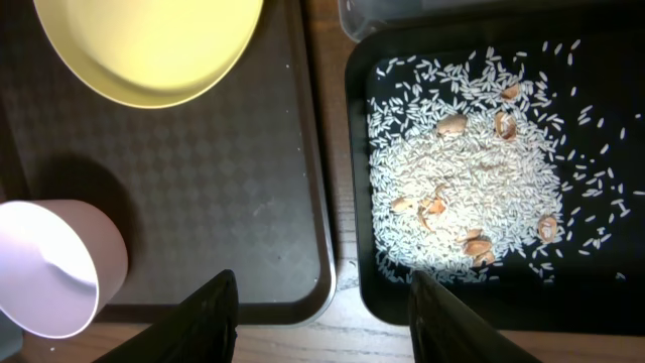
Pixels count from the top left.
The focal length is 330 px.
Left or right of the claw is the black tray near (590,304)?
right

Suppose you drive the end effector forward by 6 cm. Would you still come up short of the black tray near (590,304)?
yes

